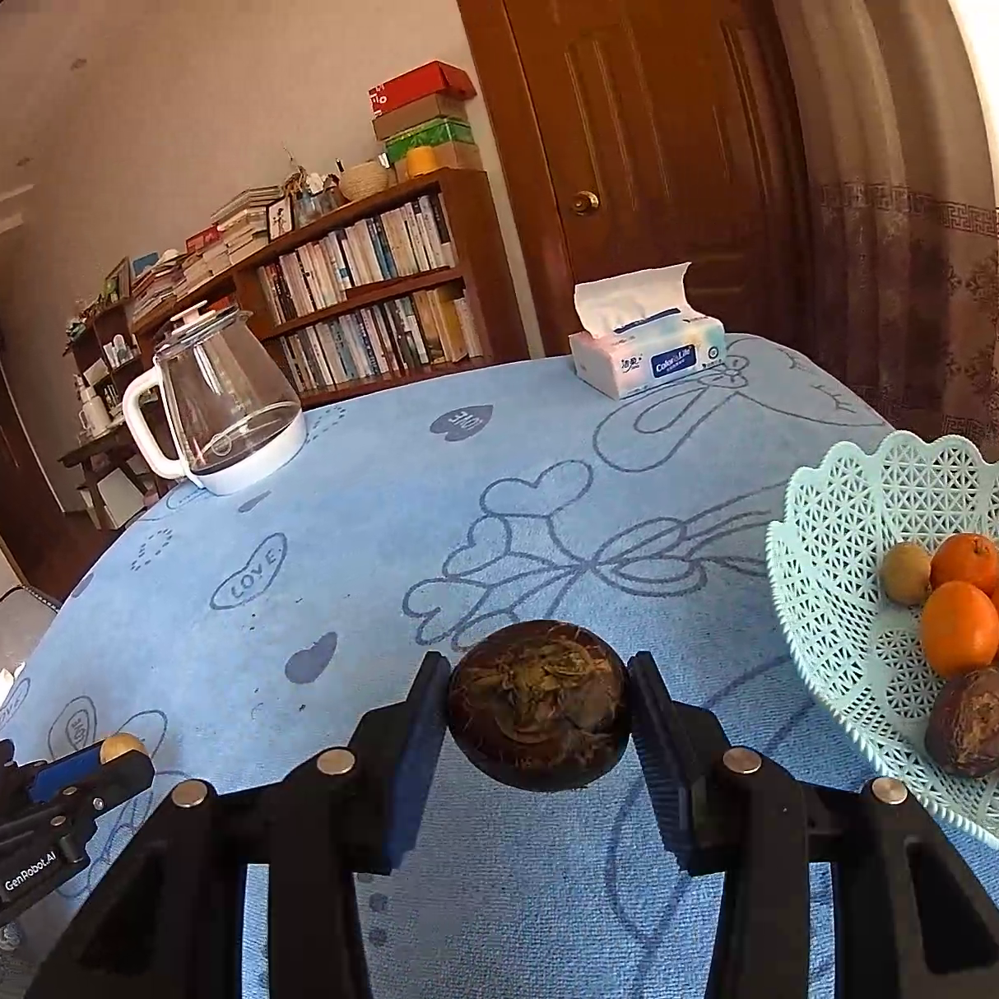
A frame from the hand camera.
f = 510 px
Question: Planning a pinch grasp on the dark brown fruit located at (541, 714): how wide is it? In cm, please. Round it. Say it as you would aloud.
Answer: four centimetres

